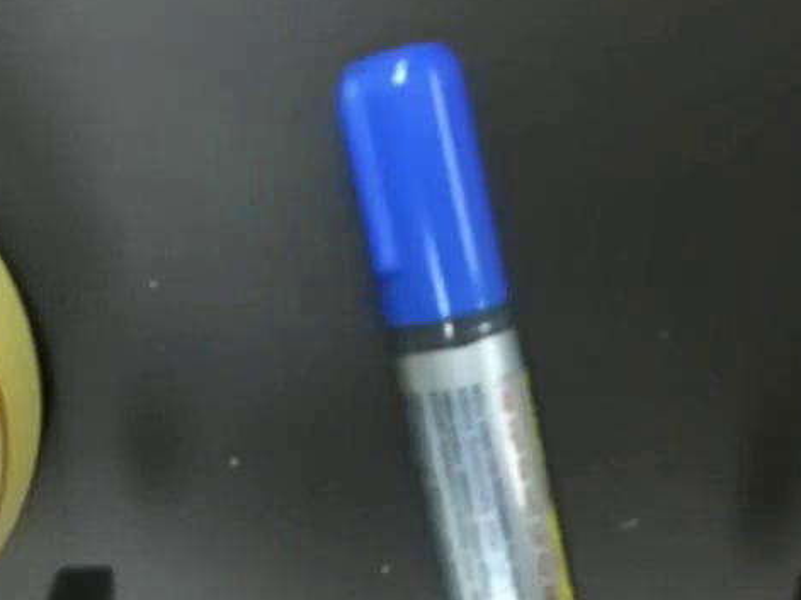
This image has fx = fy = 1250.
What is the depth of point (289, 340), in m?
0.19
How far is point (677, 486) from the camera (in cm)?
18.8
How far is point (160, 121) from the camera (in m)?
0.18
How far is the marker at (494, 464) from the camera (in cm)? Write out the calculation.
True size ≈ 1.7 cm
Endpoints: (423, 480), (542, 454)
Apparent size = √((542 - 423)² + (480 - 454)²) = 122 px
Distance = focal length × true size / apparent size = 1250 × 1.7 / 122 = 17.4 cm
